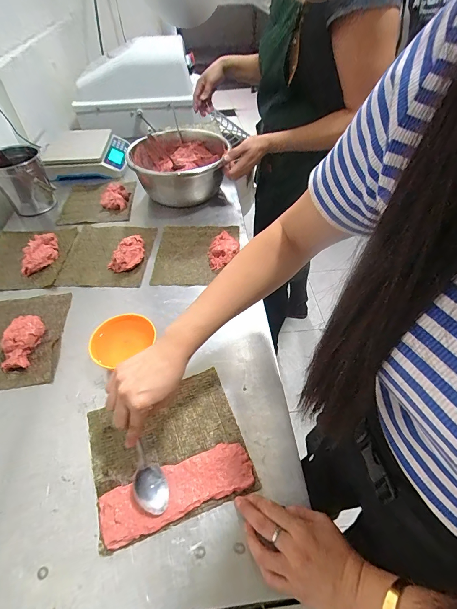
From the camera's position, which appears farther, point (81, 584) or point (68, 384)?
point (68, 384)

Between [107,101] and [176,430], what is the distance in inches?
48.44

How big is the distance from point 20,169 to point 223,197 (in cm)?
49.4

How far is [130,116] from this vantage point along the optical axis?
117.3cm

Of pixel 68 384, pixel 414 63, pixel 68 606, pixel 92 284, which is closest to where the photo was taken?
pixel 414 63

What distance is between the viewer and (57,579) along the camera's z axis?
35.0 centimetres

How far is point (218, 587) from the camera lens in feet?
1.12

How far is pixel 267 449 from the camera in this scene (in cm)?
43.5

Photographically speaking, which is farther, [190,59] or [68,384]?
[190,59]

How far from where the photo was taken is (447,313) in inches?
6.62

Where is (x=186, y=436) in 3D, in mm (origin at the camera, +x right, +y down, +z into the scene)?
(-60, 188, 447)

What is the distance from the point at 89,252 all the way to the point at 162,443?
47.2cm

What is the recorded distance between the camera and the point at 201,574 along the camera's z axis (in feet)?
1.14

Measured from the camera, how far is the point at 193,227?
775 mm

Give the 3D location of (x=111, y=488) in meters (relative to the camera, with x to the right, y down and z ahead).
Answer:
(-0.150, 0.235, 0.403)

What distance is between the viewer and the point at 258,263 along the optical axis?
395mm

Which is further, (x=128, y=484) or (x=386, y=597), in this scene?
(x=128, y=484)

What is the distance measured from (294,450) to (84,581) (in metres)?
0.28

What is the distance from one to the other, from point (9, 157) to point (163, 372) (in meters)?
0.79

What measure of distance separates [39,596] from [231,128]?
153.0 cm

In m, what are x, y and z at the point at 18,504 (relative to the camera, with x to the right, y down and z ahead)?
(-0.268, 0.255, 0.400)

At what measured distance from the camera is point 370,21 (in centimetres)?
57.1

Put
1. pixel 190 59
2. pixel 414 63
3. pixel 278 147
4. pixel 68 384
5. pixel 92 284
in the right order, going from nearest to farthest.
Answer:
pixel 414 63 → pixel 68 384 → pixel 92 284 → pixel 278 147 → pixel 190 59
